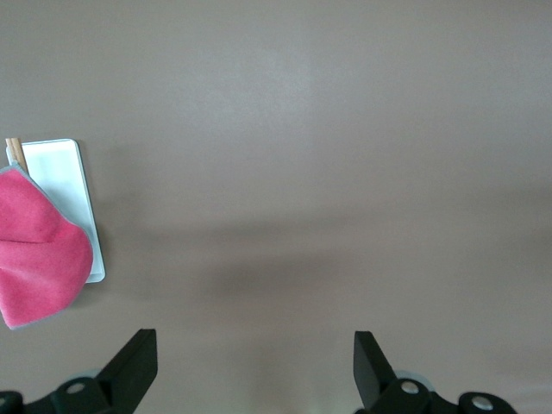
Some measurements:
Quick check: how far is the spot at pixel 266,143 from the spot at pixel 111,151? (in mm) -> My estimate is 249 mm.
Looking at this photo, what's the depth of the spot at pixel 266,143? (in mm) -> Maybe 543 mm.
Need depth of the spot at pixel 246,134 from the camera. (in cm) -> Around 53.9 cm.
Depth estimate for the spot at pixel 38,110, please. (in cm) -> About 51.9 cm.
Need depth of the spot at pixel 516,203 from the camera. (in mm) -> Roughly 581 mm from the viewpoint.
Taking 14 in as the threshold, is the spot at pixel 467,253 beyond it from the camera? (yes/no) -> Yes
